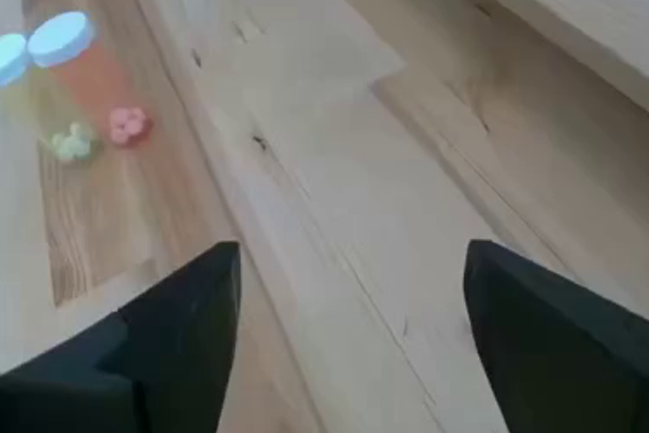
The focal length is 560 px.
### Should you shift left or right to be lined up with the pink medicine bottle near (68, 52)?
Left.

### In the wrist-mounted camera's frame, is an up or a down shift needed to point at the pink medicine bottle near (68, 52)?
Up.

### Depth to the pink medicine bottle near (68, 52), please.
Roughly 0.223 m.

